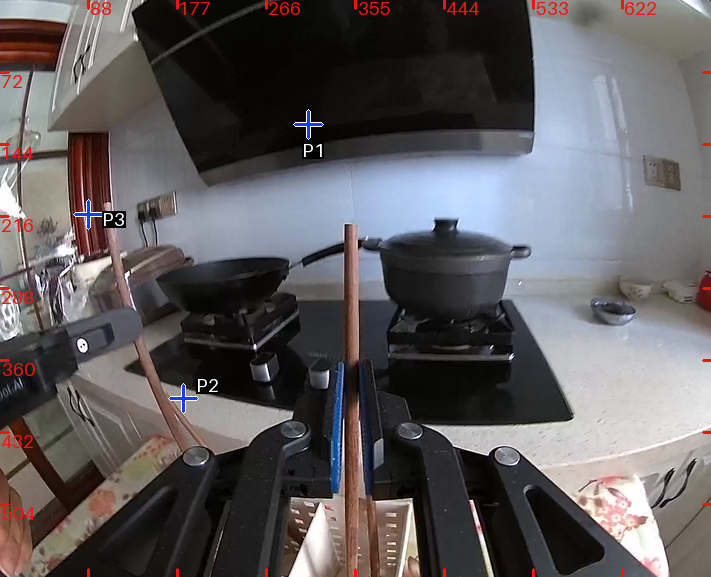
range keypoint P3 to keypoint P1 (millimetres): 1210
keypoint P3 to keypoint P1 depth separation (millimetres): 373
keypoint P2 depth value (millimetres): 424
